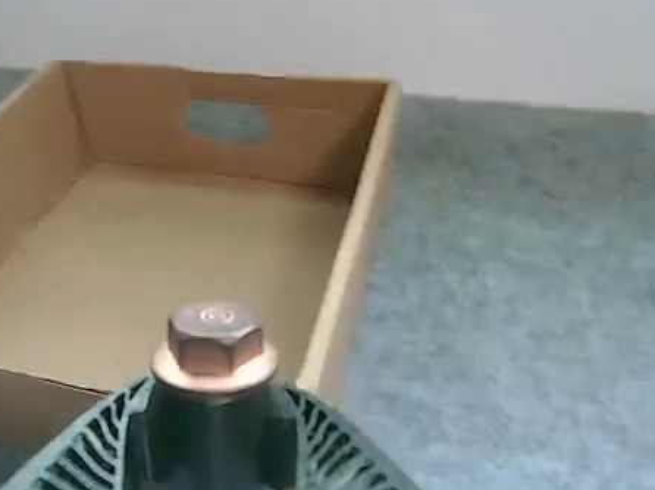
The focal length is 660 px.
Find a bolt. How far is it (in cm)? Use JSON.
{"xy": [215, 338], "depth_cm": 10.6}
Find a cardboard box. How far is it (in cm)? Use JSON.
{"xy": [12, 289], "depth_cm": 31.4}
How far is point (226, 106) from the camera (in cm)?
40.3
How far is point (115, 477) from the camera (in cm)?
9.7
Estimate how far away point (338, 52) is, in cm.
41.7
